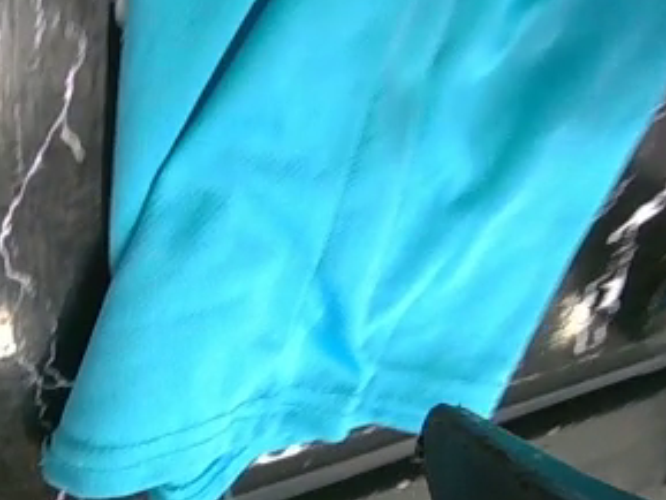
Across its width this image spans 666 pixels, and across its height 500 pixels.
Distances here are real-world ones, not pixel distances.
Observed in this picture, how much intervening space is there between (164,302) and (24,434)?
0.069m

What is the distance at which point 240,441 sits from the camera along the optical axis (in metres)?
0.283

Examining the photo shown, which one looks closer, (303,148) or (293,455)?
(303,148)

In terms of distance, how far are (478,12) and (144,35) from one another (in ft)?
0.325

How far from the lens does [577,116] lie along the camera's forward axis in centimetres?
29.7

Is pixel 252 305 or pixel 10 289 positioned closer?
pixel 10 289

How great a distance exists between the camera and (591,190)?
32.1cm

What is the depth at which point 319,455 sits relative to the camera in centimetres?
35.6

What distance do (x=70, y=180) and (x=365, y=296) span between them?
9.9 centimetres

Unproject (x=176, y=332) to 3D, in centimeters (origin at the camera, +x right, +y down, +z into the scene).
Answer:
(-4.3, 2.3, 24.3)

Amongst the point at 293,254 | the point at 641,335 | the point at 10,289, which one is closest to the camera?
the point at 10,289

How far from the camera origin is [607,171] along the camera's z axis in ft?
1.048

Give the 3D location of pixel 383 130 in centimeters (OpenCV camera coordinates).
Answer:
(1.2, -3.1, 24.5)

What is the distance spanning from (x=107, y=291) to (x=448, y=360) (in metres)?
0.139

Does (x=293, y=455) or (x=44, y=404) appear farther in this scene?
(x=293, y=455)

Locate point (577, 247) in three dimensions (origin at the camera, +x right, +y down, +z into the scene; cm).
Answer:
(8.5, 0.0, 33.7)

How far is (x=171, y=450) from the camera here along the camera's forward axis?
25.9 centimetres

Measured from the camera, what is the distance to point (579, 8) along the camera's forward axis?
0.277 m

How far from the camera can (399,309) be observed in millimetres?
312

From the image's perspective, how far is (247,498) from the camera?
34.9cm

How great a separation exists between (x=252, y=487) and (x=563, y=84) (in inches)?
7.20

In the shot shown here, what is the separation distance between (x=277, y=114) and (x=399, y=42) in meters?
0.036

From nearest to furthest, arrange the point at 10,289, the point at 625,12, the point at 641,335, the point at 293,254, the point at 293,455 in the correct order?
the point at 10,289, the point at 293,254, the point at 625,12, the point at 293,455, the point at 641,335
